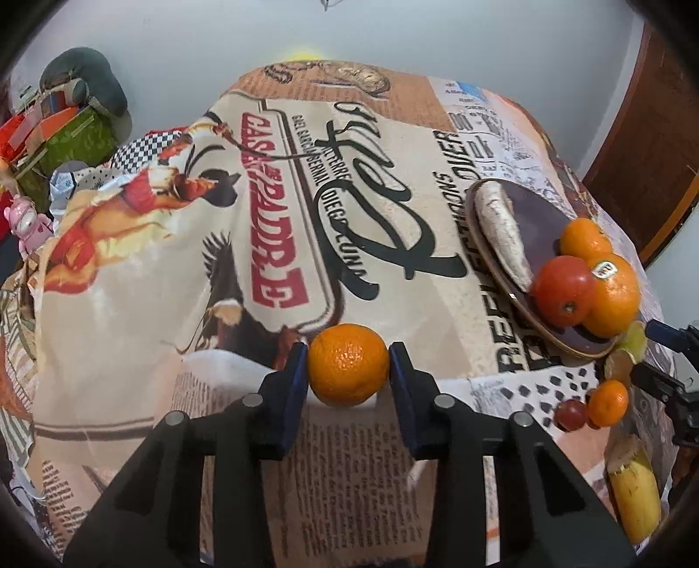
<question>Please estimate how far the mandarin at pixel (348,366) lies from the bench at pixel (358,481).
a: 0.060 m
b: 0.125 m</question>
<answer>a</answer>
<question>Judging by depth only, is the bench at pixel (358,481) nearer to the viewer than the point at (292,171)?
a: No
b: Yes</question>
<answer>b</answer>
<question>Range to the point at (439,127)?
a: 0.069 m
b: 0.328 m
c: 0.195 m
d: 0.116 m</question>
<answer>b</answer>
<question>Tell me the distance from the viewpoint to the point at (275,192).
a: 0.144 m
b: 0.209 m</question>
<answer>b</answer>
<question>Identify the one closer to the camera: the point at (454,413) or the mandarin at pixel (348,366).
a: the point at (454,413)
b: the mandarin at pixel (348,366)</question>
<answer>a</answer>
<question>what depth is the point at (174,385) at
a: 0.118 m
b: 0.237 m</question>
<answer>a</answer>
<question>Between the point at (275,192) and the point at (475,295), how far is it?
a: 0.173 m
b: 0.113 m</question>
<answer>a</answer>
